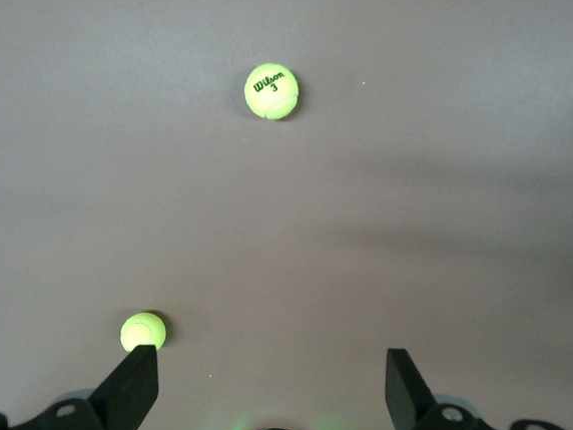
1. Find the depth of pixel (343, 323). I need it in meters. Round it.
0.62 meters
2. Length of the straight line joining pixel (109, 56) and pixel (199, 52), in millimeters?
126 millimeters
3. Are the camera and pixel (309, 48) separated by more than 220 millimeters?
yes
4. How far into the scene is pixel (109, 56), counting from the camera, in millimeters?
541 millimeters
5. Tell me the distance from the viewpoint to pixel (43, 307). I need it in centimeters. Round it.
65 centimeters
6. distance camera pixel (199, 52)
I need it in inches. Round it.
21 inches
